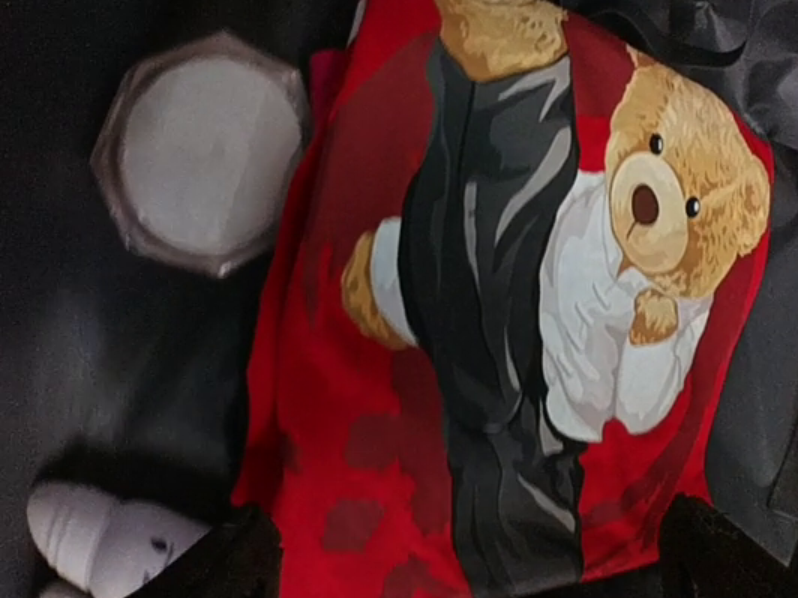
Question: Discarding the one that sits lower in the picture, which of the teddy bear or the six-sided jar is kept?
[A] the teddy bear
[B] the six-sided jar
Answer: B

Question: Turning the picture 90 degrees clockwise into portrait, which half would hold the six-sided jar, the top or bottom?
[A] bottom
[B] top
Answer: B

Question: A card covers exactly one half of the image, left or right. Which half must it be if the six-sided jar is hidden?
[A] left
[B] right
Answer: A

